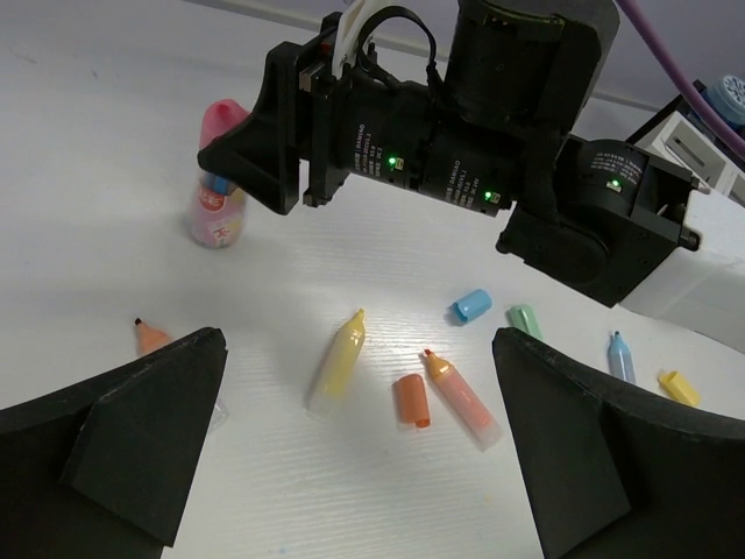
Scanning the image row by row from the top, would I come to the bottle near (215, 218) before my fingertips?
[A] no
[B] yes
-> B
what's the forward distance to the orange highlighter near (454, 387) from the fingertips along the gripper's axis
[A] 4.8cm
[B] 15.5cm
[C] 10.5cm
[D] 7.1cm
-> C
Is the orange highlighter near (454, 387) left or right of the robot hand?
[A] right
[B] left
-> A
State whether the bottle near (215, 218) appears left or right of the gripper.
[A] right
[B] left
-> B
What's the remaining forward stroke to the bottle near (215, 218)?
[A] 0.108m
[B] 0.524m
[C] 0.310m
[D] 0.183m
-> D
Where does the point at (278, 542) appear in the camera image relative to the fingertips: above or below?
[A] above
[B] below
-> B
